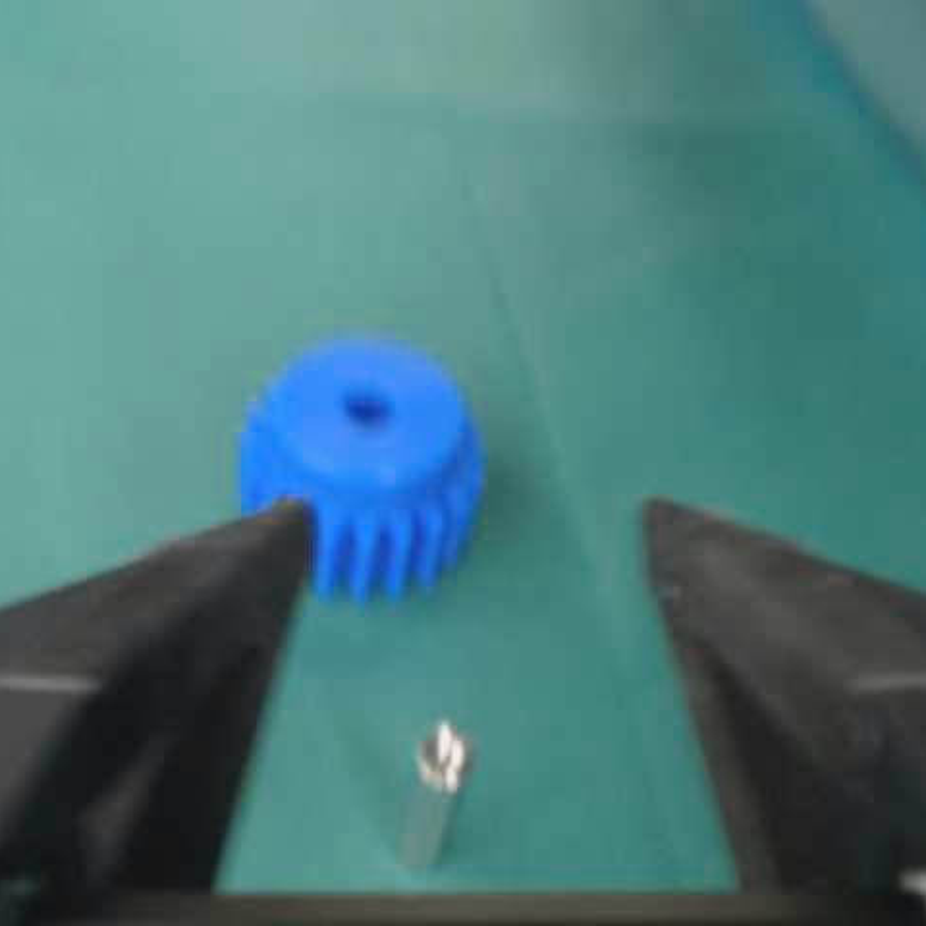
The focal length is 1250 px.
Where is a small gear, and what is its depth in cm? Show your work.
Location: (361, 433)
Edges: (283, 374), (452, 560)
Size in pixels = √((452 - 283)² + (560 - 374)²) = 251 px
Actual size ≈ 6.5 cm
Depth = focal length · actual size / size in pixels = 1250 · 6.5 / 251 = 32.4 cm
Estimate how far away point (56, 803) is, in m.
0.09
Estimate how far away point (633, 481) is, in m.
0.37
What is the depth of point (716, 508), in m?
0.37
